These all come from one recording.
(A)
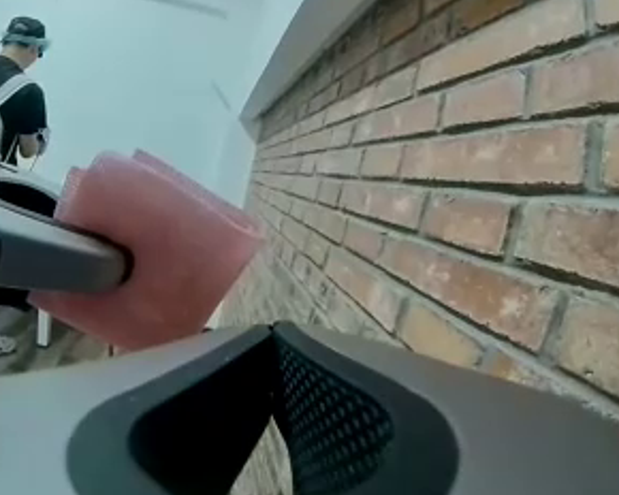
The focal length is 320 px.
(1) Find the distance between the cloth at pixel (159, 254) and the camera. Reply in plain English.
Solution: Somewhere near 16.0 cm.
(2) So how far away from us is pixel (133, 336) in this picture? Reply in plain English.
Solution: Roughly 16.5 cm from the viewpoint.
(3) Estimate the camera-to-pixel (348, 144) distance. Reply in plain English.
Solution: About 59.1 cm.
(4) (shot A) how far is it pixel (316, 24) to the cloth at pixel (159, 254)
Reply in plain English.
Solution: About 64.4 cm, straight-line.
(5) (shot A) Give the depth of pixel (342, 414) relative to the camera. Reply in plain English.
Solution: Around 8.3 cm.
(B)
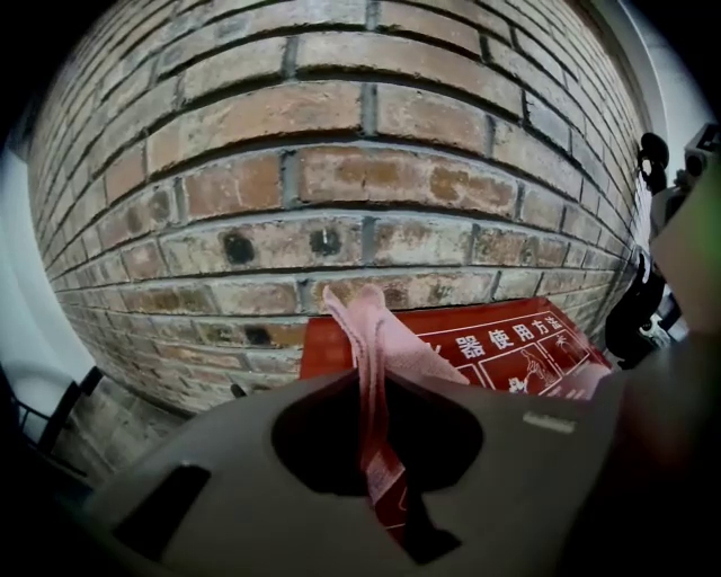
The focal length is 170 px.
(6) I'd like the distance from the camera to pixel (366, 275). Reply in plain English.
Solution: Estimated at 17.5 cm.
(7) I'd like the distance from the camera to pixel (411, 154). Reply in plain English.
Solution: Around 12.3 cm.
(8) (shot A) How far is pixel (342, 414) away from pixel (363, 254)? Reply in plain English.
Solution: 40.4 cm or so.
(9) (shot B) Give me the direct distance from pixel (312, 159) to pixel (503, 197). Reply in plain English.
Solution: The distance is about 19.9 cm.
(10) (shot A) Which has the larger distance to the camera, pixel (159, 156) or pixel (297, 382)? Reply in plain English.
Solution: Probably pixel (159, 156).
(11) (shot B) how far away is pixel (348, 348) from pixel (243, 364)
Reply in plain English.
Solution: Straight line: 21.9 cm.
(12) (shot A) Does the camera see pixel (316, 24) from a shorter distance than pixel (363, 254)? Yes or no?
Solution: no
